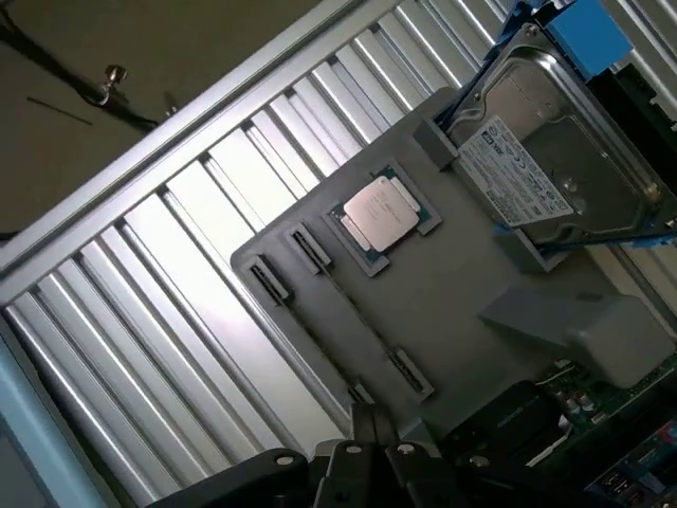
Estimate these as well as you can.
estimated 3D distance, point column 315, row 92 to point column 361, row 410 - 245 mm
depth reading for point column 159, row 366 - 309 mm
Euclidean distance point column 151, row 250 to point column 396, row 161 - 190 mm
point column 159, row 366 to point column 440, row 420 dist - 210 mm
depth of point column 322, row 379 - 300 mm
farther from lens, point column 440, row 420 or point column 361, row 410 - point column 440, row 420
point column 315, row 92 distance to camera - 311 mm
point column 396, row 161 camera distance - 290 mm
